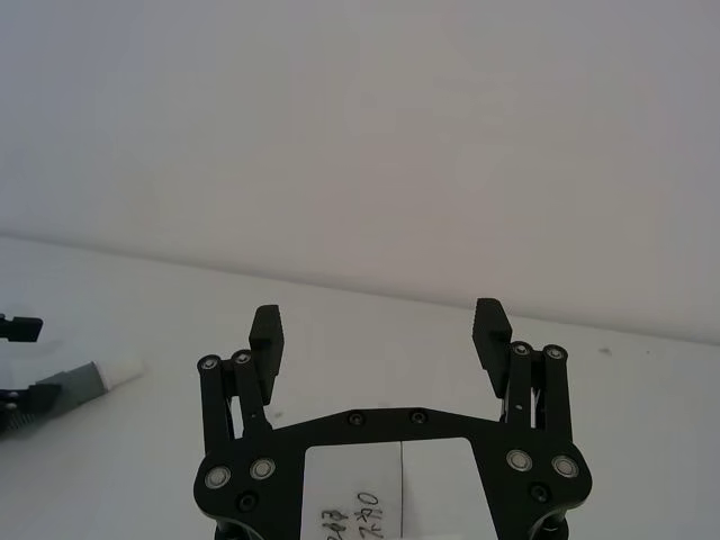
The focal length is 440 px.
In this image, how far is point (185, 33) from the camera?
1.351 feet

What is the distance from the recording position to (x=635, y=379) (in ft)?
1.225

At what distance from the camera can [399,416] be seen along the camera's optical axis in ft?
0.386

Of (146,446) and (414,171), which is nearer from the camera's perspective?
(146,446)

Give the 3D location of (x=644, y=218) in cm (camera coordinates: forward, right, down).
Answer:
(39.1, 25.2, -4.6)

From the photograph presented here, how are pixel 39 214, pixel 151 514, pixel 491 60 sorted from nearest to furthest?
pixel 151 514 < pixel 491 60 < pixel 39 214

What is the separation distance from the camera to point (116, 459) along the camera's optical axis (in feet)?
0.952

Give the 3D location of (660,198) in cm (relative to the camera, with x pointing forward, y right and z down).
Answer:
(37.9, 25.8, -6.2)

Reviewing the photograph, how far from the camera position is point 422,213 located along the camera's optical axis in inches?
17.26

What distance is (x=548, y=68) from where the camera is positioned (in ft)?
1.157

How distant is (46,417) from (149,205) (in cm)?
26.9

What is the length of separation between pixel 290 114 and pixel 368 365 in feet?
0.809

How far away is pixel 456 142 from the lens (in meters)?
0.396

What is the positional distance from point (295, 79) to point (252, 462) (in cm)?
37.5

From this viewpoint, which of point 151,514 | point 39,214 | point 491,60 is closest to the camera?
point 151,514

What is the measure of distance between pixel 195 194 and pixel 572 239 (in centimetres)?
39.6

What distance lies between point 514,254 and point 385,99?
19.5 cm

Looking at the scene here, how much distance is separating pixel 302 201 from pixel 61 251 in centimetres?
30.1

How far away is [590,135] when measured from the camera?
14.47 inches

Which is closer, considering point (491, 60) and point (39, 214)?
point (491, 60)

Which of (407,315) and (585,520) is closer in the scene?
(585,520)

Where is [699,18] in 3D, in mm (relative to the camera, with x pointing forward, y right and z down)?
(325, 249, -186)

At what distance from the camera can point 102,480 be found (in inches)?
10.92
